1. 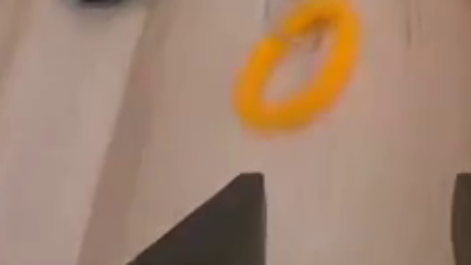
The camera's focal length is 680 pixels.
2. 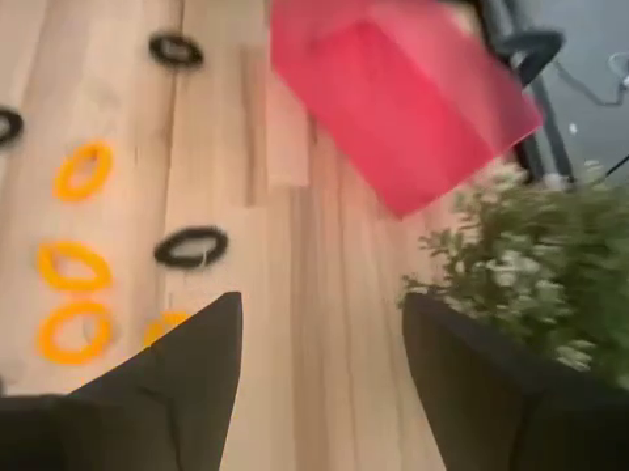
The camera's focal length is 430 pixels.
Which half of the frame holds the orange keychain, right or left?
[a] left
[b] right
a
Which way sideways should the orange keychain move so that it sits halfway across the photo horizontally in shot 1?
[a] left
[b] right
a
